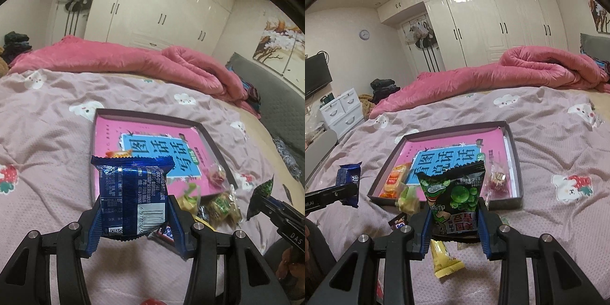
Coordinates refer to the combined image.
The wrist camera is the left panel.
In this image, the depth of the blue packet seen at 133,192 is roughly 10cm.
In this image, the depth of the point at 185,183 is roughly 28cm.
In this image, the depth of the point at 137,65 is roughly 63cm.
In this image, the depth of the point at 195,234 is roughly 7cm.
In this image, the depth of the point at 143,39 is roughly 190cm.
